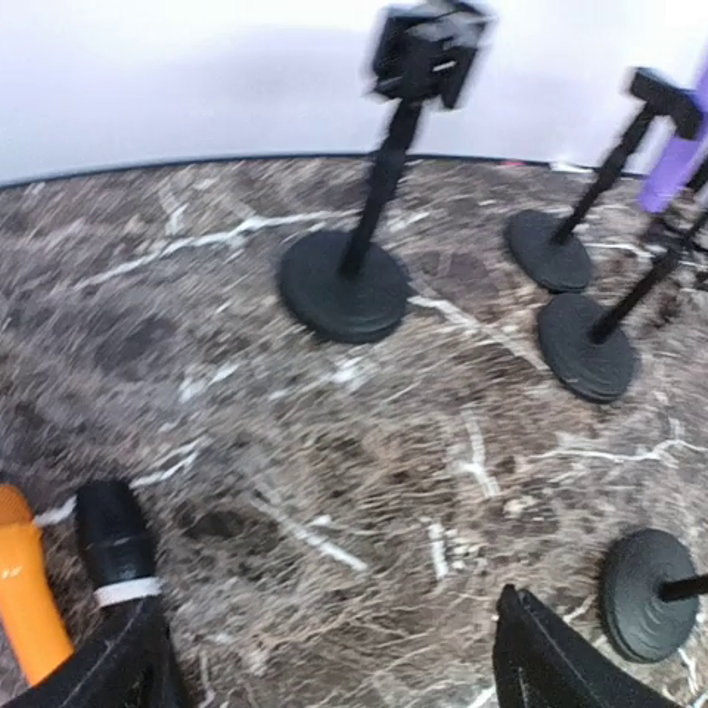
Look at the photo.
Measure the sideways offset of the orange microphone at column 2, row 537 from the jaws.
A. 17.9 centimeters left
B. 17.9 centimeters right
A.
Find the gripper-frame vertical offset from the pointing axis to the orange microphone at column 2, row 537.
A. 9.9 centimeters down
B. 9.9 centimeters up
A.
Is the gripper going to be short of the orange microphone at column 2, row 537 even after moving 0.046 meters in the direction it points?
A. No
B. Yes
B.
